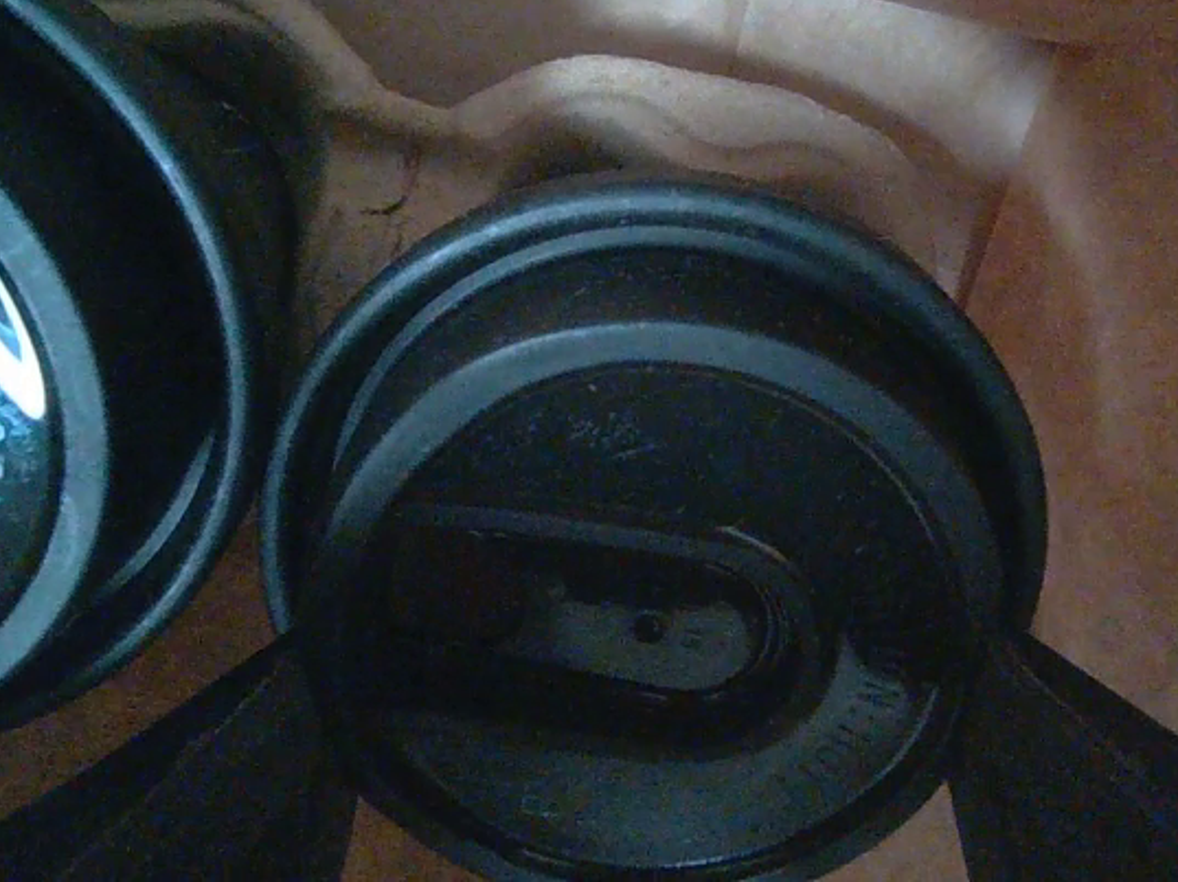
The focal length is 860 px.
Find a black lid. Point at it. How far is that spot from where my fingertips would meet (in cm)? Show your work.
Where the fingertips would meet: pixel (652, 657), depth ≈ 9.6 cm
Black lid: pixel (643, 529), depth ≈ 8.1 cm
Forward = object depth - fingertip depth = 8.1 - 9.6 = -1.5 cm
Right of the fingertips ≈ -0.1 cm
Down from the fingertips ≈ -1.7 cm
Distance = √(forward² + right² + down²) = √((-1.5)² + (-0.1)² + (-1.7)²) = 2.3 cm
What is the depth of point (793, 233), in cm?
8.5
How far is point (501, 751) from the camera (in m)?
0.09
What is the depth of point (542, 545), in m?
0.08
